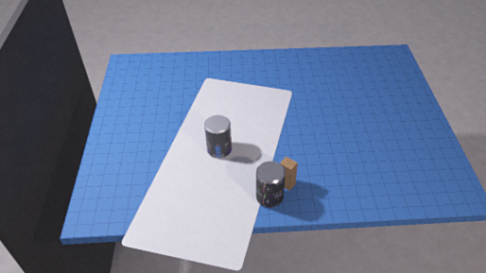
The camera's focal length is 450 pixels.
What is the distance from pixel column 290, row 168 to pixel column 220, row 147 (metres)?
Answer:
0.22
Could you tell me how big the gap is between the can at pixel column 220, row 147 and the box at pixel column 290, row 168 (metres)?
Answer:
0.18
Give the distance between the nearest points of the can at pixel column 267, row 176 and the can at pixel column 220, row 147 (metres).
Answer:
0.15
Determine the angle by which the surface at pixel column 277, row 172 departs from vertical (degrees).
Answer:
89
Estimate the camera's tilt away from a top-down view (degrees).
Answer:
45
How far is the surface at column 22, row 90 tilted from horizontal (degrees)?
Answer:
90
